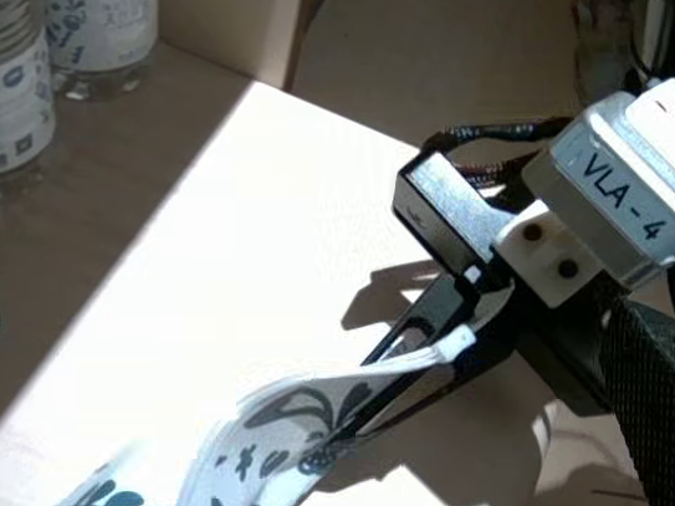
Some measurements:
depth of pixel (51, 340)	12.6 inches
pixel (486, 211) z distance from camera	11.0 inches
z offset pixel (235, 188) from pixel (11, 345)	3.0 inches
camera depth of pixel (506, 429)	13.7 inches
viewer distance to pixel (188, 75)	16.9 inches
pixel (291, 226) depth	15.1 inches
